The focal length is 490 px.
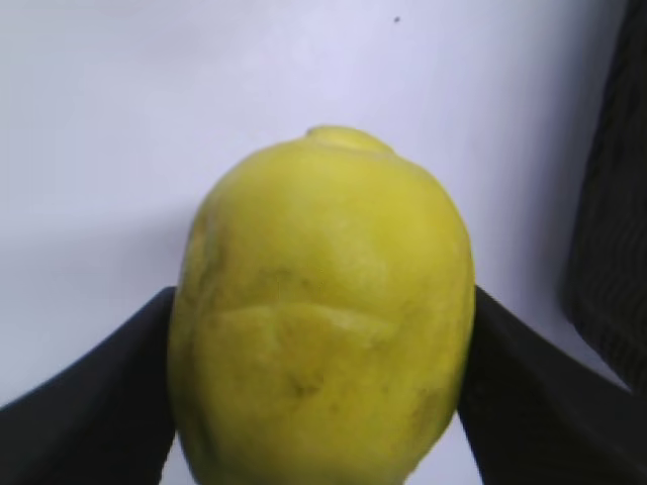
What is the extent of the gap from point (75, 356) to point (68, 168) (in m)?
0.067

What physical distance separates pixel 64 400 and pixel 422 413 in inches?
2.20

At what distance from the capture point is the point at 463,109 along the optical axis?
0.181 metres

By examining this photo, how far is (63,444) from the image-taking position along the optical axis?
2.53 inches

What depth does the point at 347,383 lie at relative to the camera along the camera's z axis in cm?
7.6

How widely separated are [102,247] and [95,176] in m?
0.025

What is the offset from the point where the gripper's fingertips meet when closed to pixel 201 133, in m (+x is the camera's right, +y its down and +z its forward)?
(-0.042, -0.057, 0.050)

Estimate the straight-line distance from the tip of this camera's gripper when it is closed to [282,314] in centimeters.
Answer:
4.7

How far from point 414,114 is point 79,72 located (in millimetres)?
114

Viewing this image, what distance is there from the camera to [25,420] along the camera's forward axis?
0.227ft

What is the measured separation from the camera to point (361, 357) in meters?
0.077

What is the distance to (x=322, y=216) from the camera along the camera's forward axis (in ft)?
0.257

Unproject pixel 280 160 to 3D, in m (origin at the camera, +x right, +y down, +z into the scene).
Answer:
(-0.008, -0.011, 0.085)

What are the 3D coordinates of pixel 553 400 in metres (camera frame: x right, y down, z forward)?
(0.033, 0.026, 0.073)

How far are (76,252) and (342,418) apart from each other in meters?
0.134

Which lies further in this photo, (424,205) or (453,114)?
(453,114)

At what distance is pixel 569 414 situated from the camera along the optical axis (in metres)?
0.069

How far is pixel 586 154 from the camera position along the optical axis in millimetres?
189

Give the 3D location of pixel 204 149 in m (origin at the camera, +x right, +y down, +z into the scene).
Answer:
(-0.042, -0.026, 0.173)

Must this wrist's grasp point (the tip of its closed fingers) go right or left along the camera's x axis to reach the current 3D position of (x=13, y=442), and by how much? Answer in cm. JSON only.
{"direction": "left", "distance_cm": 3.9}

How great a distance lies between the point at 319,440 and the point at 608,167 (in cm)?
15.0

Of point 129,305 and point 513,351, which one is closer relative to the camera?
point 513,351

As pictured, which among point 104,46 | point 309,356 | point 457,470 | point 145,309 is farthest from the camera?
point 457,470

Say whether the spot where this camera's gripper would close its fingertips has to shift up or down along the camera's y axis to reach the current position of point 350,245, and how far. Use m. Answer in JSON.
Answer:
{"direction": "up", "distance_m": 0.022}

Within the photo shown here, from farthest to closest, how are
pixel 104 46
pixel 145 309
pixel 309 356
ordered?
1. pixel 104 46
2. pixel 145 309
3. pixel 309 356

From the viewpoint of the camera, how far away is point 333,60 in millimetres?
172
